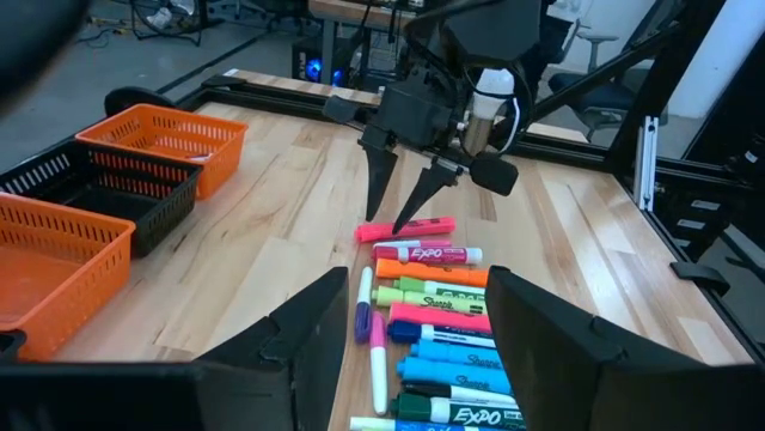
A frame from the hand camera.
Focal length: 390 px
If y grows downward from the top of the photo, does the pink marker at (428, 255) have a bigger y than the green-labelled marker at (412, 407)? no
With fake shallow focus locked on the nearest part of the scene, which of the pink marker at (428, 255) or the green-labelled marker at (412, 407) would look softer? the pink marker
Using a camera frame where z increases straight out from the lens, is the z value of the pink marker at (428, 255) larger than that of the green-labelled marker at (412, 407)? yes
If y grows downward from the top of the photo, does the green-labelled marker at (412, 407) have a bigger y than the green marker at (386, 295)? yes
